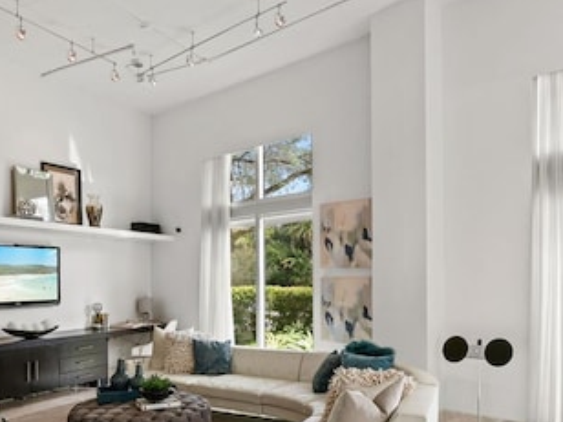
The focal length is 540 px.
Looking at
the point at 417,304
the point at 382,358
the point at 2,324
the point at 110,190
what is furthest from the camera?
the point at 110,190

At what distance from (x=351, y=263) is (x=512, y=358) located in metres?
1.98

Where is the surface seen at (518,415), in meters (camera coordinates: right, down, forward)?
(2.30, 1.99, 4.99)

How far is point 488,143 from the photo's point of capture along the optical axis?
5446 mm

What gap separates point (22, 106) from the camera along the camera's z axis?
7.01 meters

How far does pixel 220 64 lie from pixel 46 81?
7.44ft

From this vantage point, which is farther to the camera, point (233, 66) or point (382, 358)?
point (233, 66)

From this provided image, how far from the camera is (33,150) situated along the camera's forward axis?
23.2 ft

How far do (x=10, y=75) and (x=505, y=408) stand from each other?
677cm

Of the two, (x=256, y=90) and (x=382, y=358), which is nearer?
(x=382, y=358)

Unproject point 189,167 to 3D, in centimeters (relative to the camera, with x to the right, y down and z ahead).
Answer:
(-136, -62, 820)

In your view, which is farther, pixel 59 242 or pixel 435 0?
pixel 59 242

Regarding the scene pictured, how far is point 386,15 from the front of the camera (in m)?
5.88

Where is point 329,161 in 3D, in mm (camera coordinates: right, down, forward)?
(596, -573, 6631)

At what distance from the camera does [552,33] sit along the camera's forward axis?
515 centimetres

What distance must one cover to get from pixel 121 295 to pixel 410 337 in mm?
4530

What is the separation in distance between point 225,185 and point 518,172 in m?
3.98

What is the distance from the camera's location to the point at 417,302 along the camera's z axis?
5.34 metres

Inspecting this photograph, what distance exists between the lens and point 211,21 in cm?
583

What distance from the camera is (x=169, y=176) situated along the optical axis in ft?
27.7

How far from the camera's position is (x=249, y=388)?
523 centimetres

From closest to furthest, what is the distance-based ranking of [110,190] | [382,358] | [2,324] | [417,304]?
[382,358], [417,304], [2,324], [110,190]

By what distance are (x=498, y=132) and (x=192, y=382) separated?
4.02 metres
